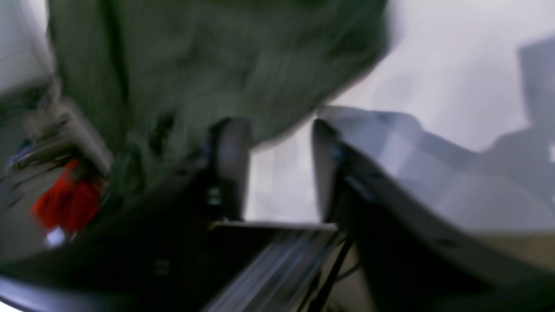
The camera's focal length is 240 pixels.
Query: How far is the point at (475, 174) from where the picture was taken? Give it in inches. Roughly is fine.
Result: Depth: 5 inches.
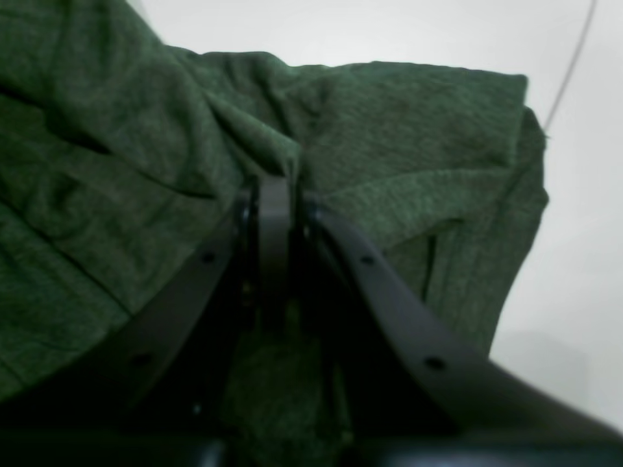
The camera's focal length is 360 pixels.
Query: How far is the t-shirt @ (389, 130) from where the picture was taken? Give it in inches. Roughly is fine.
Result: Depth: 5 inches.
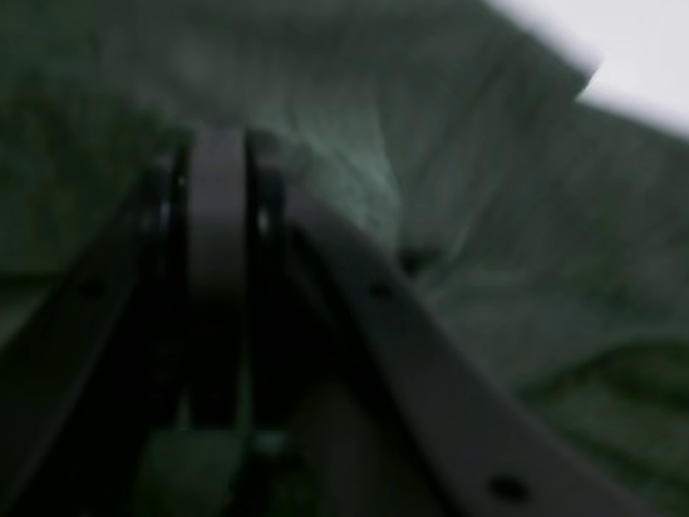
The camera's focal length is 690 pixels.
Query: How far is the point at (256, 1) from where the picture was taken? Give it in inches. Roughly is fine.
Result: Depth: 9 inches.
